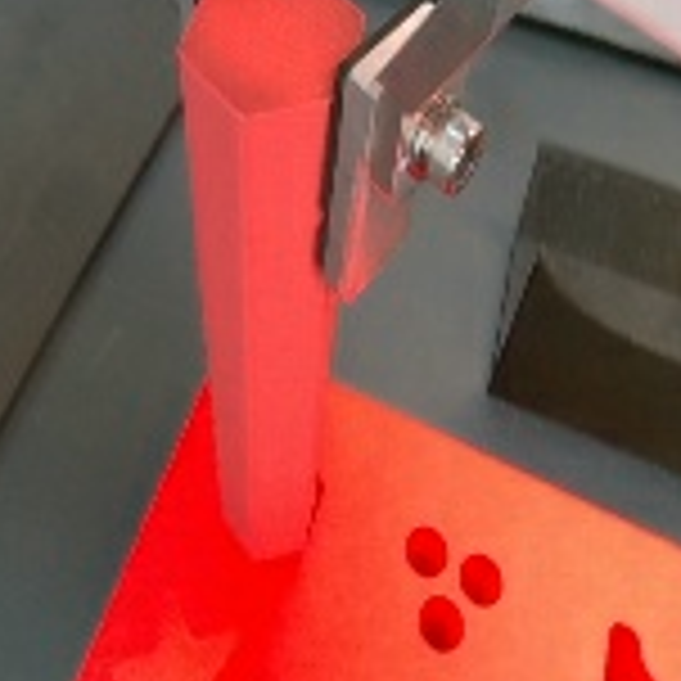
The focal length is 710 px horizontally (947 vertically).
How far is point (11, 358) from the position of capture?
316 millimetres

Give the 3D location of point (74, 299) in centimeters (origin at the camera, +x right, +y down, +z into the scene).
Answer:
(-13.8, -1.6, 35.2)

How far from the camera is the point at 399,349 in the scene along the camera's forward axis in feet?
1.189

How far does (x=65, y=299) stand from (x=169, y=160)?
3.68 inches

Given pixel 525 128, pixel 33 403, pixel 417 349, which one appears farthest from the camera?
pixel 525 128

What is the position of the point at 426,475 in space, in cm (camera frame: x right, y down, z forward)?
(3.2, 3.8, 27.5)

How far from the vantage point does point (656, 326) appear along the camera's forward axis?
37.7 cm

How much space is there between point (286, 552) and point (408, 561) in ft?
0.167

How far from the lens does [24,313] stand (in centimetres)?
32.4

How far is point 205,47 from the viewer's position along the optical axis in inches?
4.69

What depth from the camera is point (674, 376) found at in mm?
312

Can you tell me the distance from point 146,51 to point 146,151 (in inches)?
1.80

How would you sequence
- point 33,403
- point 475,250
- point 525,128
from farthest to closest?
point 525,128 → point 475,250 → point 33,403

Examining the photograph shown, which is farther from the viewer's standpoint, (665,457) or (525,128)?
(525,128)

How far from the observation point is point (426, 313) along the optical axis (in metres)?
0.375

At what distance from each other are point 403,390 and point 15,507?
0.186 meters

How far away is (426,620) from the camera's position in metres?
0.260

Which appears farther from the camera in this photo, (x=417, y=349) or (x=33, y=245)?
(x=417, y=349)

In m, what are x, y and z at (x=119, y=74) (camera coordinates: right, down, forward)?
(-0.124, -0.112, 0.382)

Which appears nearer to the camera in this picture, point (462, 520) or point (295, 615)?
point (295, 615)

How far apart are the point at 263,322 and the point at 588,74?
39.0 centimetres

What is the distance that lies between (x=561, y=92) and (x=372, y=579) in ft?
1.001

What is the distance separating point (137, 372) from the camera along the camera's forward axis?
0.338 metres
